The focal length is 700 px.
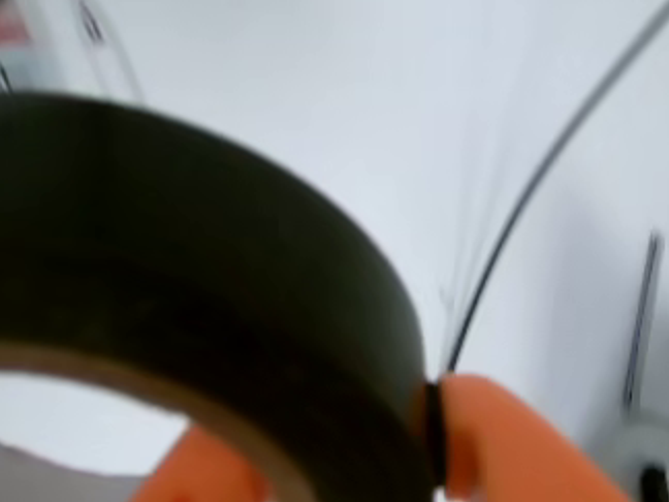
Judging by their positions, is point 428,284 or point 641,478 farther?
point 641,478

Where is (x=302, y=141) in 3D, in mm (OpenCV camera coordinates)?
(-16, -55, 354)

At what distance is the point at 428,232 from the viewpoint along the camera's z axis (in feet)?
1.40

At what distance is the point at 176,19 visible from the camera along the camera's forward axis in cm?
30.2

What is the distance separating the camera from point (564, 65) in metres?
0.51

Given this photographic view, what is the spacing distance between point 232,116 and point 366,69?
9.2 centimetres

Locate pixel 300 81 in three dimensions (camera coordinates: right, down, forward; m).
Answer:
(-0.017, -0.085, 0.350)

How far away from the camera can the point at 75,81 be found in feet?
0.90

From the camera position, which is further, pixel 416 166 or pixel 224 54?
pixel 416 166

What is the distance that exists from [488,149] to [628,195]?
219mm

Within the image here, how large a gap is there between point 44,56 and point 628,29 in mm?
488

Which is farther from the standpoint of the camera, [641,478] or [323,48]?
[641,478]

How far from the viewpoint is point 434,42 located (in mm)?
414

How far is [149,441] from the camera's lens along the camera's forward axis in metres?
0.31

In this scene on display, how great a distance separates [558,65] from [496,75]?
0.08 m

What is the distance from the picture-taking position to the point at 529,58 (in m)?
0.48

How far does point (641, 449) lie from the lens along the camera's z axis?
661mm

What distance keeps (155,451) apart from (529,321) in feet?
0.99

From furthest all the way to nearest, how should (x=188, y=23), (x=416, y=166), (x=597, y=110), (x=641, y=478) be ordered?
(x=641, y=478) > (x=597, y=110) > (x=416, y=166) > (x=188, y=23)

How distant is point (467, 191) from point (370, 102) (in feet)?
0.34

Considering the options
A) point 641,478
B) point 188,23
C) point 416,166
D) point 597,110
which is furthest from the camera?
point 641,478

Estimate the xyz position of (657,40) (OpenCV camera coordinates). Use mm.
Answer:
(296, -193, 622)

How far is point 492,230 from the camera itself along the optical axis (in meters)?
0.47
